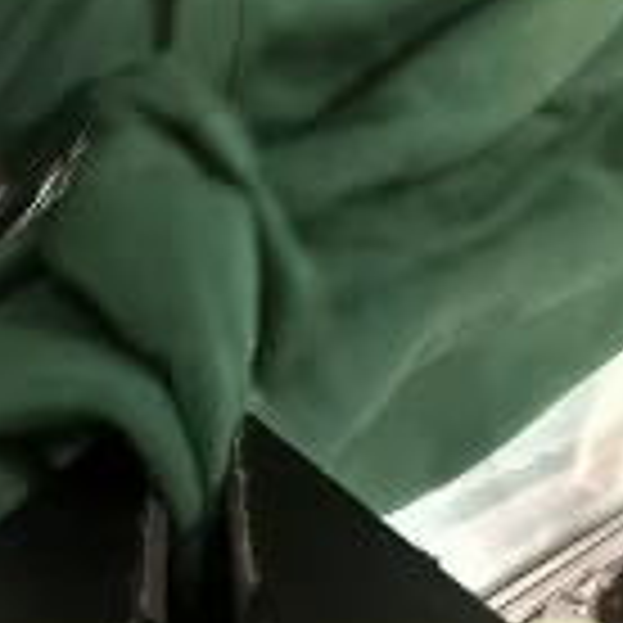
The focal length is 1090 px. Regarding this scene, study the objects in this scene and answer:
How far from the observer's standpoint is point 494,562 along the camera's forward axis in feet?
1.641

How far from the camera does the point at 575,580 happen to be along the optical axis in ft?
1.864

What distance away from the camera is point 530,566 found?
541mm

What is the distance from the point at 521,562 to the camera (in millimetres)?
528

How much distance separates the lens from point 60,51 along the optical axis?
19.8 centimetres

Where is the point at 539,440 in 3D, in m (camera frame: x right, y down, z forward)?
(0.100, 0.057, 0.493)

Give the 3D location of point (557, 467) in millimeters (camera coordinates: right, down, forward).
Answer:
(114, 73, 523)

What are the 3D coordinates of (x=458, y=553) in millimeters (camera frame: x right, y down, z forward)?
(61, 101, 463)

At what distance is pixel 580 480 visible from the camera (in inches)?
21.91

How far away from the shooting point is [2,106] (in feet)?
0.631

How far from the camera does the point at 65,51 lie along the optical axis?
0.652 feet

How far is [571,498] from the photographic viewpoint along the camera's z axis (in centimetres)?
55.4
